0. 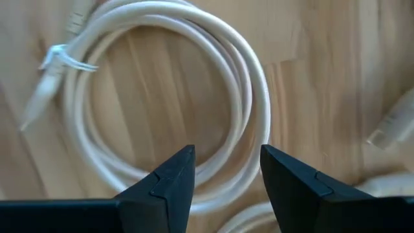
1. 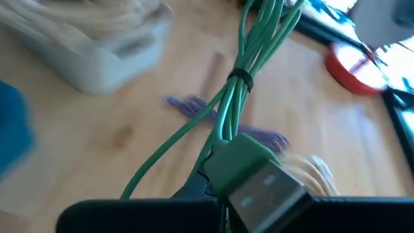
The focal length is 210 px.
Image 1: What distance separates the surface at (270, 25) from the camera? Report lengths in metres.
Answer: 0.130
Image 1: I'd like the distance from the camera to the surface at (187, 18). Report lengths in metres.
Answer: 0.408
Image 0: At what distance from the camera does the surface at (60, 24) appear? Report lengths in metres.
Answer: 0.145
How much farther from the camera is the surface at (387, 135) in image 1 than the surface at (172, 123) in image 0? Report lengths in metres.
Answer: 0.263
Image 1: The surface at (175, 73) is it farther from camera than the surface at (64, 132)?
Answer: yes
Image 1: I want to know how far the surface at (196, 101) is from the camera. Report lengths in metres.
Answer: 0.288
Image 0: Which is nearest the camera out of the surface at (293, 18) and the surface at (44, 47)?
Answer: surface at (293, 18)
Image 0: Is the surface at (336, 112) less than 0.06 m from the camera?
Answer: no
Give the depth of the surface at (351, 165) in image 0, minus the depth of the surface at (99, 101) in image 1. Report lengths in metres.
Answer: -0.109
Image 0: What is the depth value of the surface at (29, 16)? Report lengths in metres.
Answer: 0.147
